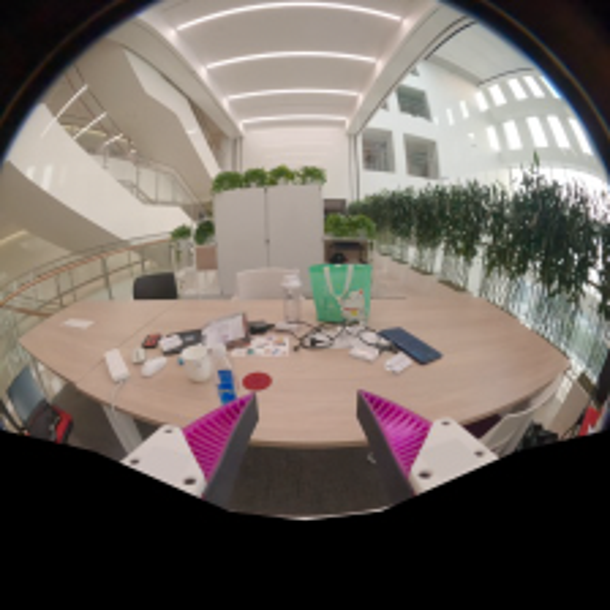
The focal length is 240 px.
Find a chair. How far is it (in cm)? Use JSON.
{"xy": [156, 284], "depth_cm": 176.8}
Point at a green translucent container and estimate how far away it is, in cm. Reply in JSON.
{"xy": [339, 292], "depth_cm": 103.3}
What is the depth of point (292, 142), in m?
6.226
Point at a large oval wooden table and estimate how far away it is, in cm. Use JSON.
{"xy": [328, 396], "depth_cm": 61.9}
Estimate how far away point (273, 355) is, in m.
0.827
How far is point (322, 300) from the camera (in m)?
1.077
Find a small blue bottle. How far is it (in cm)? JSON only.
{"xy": [227, 385], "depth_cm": 50.9}
